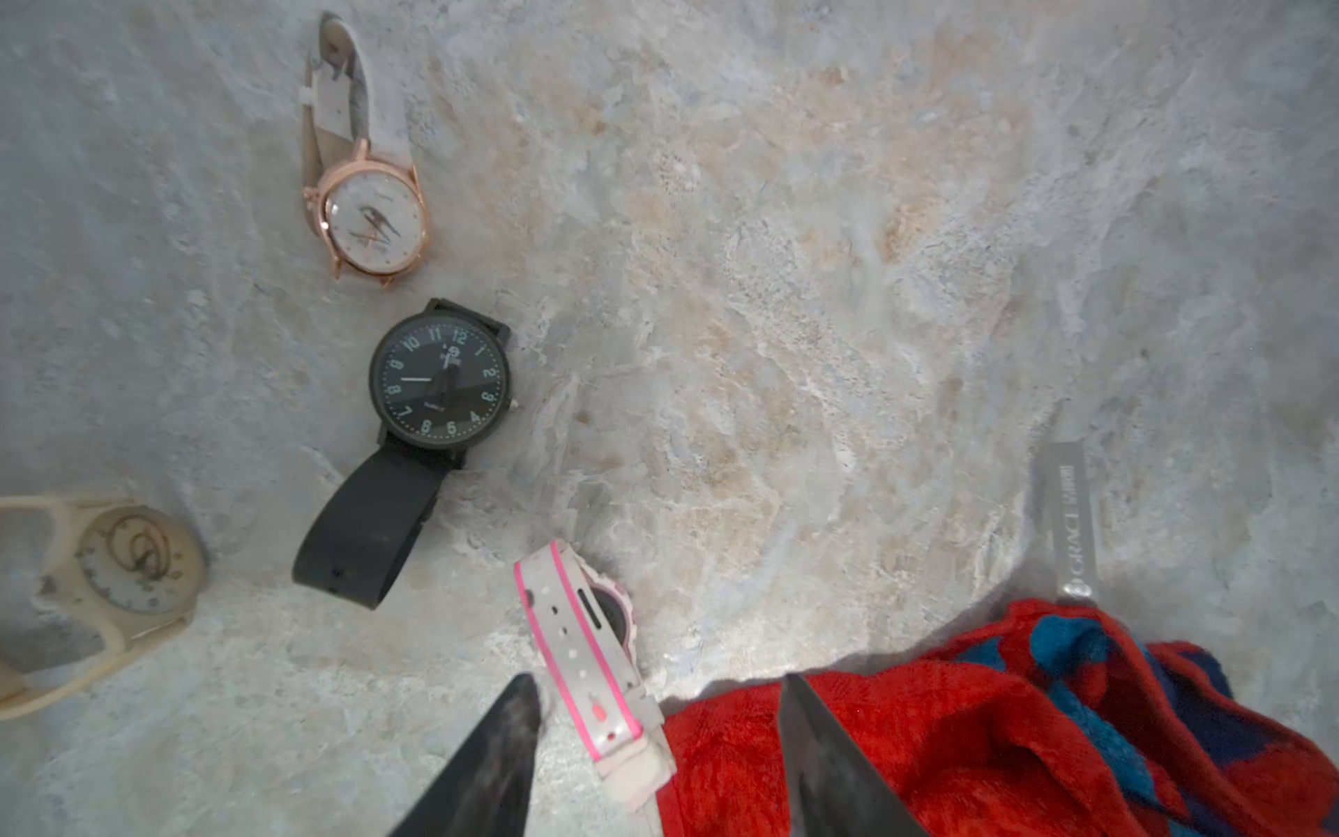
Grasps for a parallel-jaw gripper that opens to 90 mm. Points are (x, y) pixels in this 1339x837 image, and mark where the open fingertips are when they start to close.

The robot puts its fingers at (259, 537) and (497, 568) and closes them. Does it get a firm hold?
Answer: Yes

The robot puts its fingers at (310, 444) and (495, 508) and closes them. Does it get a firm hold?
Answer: Yes

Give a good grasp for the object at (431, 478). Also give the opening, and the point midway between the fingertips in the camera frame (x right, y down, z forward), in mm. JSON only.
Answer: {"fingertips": [[346, 451], [470, 494]], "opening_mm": 37, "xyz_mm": [-76, 13, 142]}

